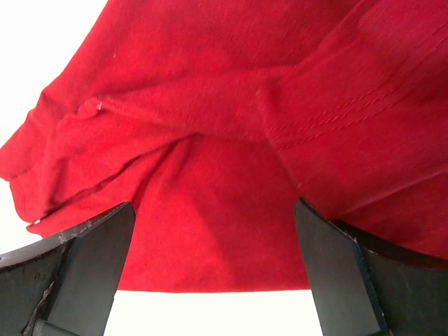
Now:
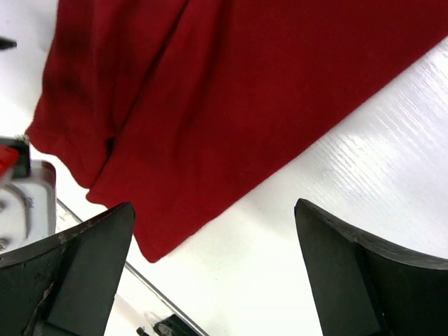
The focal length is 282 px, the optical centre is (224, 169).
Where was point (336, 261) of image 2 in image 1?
on the gripper
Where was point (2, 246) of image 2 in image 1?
out of view
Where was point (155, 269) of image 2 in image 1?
hidden
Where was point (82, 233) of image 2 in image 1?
on the gripper
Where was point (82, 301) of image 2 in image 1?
on the gripper
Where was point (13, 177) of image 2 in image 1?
out of view
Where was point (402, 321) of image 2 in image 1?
on the gripper
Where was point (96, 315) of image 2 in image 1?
on the gripper
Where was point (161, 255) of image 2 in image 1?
hidden
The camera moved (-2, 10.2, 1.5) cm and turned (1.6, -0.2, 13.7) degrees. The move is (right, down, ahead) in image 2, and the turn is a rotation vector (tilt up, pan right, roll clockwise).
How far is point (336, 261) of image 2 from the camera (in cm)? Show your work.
Same point in image 1: it moves with the camera, so can't triangulate
Depth by eye ≈ 9.6 cm
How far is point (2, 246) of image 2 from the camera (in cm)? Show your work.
Same point in image 1: out of view, so can't triangulate
Depth by eye ≈ 12.8 cm
